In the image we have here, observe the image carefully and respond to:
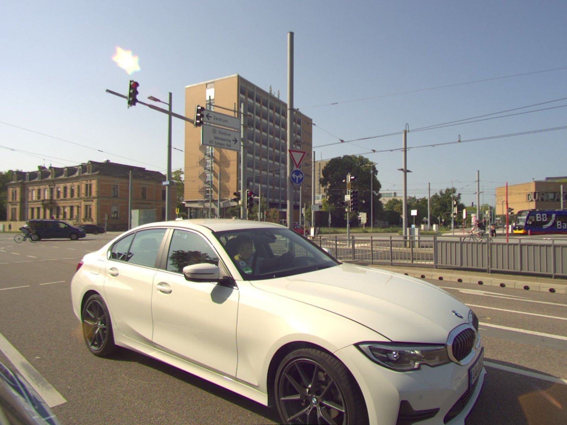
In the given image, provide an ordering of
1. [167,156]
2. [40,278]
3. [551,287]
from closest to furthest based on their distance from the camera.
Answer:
[551,287]
[40,278]
[167,156]

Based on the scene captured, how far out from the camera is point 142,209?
258ft

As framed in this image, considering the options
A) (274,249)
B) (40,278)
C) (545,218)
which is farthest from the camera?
(545,218)

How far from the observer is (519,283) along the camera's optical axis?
8.22 metres

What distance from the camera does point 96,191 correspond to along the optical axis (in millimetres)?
70788

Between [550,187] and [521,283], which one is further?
[550,187]

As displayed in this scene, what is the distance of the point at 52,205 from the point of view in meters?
79.3

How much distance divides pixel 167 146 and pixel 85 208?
61.2m

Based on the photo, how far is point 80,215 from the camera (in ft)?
240

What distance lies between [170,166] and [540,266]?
18.9 meters

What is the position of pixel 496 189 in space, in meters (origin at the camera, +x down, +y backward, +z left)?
(-3.89, -59.85, -37.10)

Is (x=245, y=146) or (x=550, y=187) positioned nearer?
(x=245, y=146)

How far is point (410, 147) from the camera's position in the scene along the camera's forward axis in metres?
18.0

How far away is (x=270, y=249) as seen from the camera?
4394mm

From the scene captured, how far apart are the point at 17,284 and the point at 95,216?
227ft

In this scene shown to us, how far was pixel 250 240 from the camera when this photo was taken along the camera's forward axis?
4.45 m

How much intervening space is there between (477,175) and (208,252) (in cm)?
4042

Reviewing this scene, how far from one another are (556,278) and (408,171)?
14668mm

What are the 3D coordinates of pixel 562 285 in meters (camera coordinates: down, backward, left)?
(1.64, -7.84, -6.41)

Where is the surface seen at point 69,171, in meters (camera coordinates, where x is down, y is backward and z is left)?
(-8.61, -78.25, 45.93)

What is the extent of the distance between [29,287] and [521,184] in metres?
63.1

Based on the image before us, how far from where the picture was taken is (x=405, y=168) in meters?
22.0
